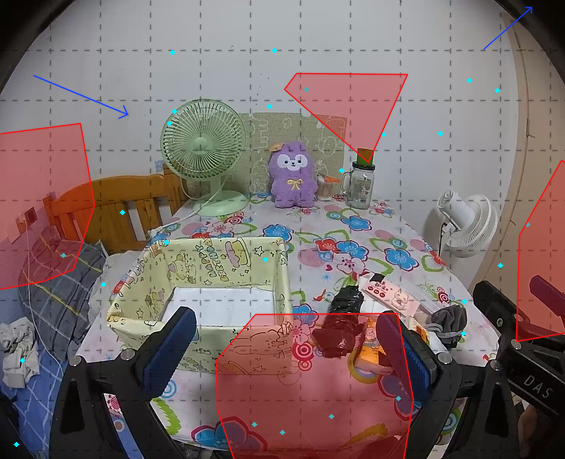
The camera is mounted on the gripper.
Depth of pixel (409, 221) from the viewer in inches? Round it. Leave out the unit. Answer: 33
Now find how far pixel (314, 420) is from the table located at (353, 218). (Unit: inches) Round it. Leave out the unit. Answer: 20
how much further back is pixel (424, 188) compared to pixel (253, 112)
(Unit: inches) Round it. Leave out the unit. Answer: 6
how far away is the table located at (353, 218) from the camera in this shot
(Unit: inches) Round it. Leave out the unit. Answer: 23
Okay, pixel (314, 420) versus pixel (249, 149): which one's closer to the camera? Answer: pixel (314, 420)
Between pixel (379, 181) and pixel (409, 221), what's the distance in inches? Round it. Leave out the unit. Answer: 10
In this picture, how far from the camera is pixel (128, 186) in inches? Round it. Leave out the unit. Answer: 26
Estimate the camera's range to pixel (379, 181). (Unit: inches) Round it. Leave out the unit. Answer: 29
